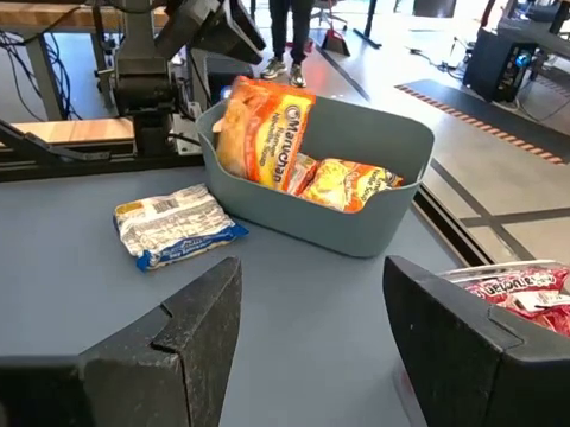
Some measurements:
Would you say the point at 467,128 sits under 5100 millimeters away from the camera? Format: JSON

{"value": true}

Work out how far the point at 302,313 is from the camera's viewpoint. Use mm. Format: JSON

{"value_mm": 397}

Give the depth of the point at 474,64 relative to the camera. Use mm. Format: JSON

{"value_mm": 3289}

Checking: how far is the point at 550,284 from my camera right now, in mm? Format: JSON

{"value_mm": 297}

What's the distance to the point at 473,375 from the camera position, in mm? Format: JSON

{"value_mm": 66}

